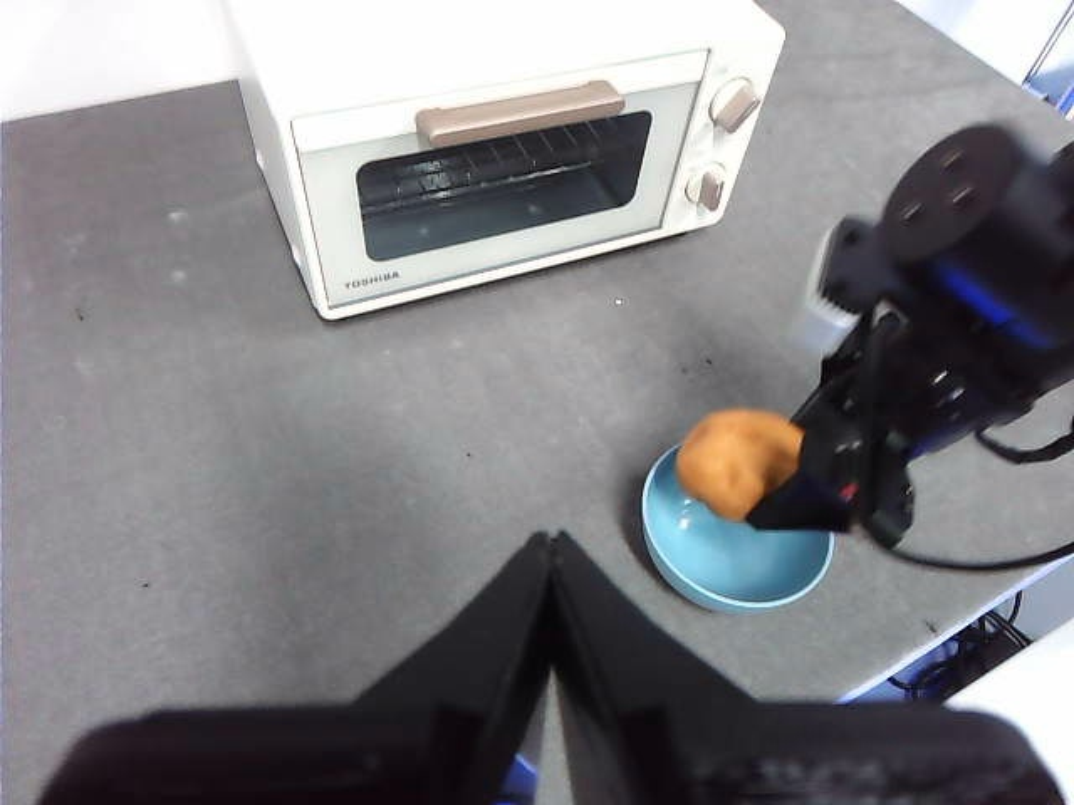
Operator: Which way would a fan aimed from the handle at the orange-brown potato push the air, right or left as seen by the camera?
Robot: Right.
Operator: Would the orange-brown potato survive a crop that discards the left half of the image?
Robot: Yes.
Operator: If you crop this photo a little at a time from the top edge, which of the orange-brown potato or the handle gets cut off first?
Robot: The handle.
